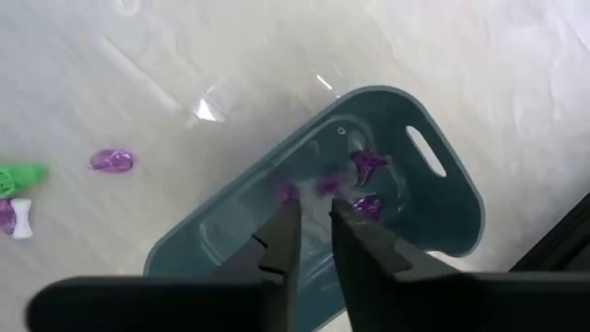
The distance from the camera to the point at x=34, y=243 is 18.8 cm.
In the real scene, the point at x=34, y=243 and the point at x=463, y=196 are separated by 25.3 cm, point to point.
As far as I can tell, the point at x=463, y=196 is 14.7 cm from the camera.
In the real scene, the point at x=68, y=147 and the point at x=315, y=58 are separated by 15.8 cm, point to point.
The estimated depth of the point at x=68, y=147 from the camera is 17.9 cm.
As far as I can tell, the point at x=315, y=58 is 18.2 cm from the camera.
